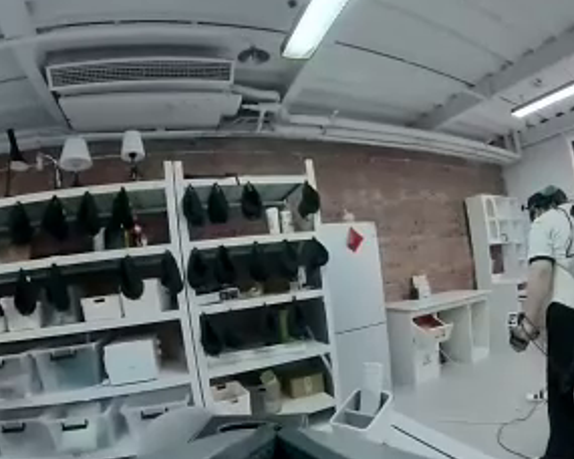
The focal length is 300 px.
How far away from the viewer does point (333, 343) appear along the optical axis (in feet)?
7.277

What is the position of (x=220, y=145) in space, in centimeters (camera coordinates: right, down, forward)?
(-64.9, -83.7, 297.9)

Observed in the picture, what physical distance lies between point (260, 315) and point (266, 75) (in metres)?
2.131

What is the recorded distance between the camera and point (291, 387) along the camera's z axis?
2233 millimetres

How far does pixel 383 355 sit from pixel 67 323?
97.73 inches

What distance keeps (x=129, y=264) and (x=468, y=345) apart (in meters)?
3.376

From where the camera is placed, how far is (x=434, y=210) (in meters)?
3.816

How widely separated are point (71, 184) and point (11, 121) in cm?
122.5

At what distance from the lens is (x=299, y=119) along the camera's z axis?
282.8cm

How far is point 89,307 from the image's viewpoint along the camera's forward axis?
169.4 centimetres

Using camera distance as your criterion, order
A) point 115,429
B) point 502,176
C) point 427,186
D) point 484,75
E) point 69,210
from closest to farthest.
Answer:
point 115,429
point 69,210
point 484,75
point 427,186
point 502,176

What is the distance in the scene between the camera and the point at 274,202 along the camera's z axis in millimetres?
2792

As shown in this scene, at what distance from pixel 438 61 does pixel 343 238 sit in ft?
6.442

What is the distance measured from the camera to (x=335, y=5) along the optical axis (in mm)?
1521

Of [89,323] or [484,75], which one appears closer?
[89,323]

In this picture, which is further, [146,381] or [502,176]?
[502,176]

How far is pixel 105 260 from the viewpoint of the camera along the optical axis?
1.814 m

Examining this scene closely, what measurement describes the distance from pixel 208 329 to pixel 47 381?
3.789ft

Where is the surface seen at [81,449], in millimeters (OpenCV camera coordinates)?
(-1372, 1406, 1426)

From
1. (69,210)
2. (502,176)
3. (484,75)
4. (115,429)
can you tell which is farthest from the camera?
(502,176)

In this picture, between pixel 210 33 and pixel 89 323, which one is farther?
pixel 210 33

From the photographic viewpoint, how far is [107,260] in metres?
1.824

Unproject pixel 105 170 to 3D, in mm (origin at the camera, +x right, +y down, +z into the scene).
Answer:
(-1655, -592, 2571)
